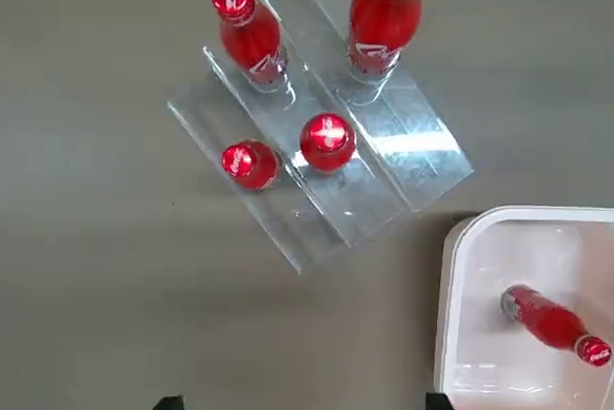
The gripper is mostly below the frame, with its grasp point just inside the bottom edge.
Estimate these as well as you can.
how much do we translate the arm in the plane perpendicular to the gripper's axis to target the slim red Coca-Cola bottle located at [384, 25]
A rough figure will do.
The move is 5 cm to the right and 20 cm up.
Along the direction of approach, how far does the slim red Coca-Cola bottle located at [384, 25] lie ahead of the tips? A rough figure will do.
The slim red Coca-Cola bottle located at [384, 25] is 15 cm ahead.
